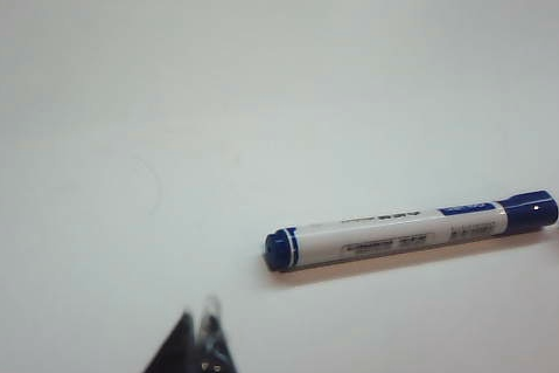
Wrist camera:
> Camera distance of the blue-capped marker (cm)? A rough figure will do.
about 21 centimetres
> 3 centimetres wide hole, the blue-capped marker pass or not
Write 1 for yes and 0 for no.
1
